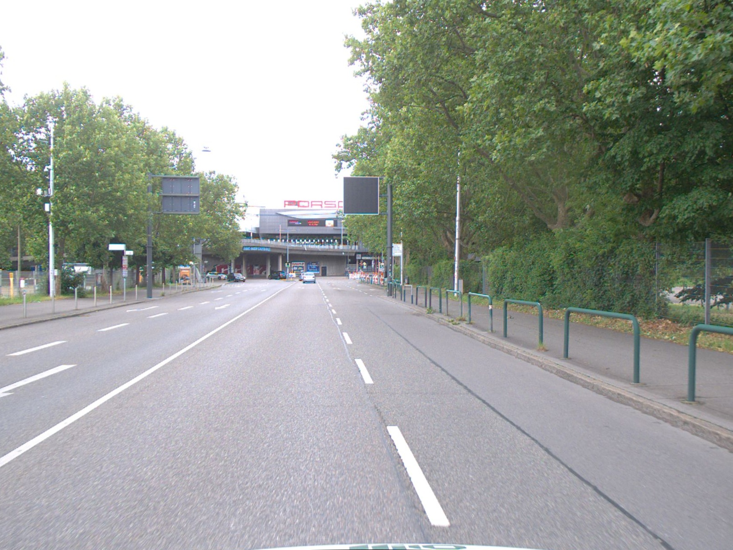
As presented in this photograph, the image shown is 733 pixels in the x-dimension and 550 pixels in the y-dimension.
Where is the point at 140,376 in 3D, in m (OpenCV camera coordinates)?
(-3.41, 1.46, 11.20)

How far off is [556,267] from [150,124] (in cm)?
3521

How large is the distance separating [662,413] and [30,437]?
671 cm

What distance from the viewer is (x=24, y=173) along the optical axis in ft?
139

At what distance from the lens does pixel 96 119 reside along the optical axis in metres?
43.5

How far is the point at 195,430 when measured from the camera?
730cm

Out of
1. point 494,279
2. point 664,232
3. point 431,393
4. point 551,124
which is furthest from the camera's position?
point 494,279

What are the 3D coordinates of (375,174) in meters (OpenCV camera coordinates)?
(0.67, -6.97, 53.89)

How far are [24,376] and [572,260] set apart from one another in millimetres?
18992

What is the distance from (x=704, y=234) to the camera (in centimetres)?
1788

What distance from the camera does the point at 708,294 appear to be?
20.6m

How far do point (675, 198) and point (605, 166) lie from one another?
308 cm

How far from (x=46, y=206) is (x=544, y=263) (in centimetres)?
2770

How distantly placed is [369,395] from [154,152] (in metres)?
46.2

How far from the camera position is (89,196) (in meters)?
43.8

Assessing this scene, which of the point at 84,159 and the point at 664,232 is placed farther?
the point at 84,159

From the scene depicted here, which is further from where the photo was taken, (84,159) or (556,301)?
(84,159)

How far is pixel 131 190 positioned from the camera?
4089 cm

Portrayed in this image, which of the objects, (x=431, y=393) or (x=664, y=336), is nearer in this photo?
(x=431, y=393)

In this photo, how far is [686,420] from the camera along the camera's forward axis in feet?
25.8

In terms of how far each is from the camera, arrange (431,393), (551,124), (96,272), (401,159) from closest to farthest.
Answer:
1. (431,393)
2. (551,124)
3. (401,159)
4. (96,272)

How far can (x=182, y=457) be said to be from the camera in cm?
623

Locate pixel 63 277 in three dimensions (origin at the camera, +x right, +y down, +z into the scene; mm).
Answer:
(-18416, 156, 45097)
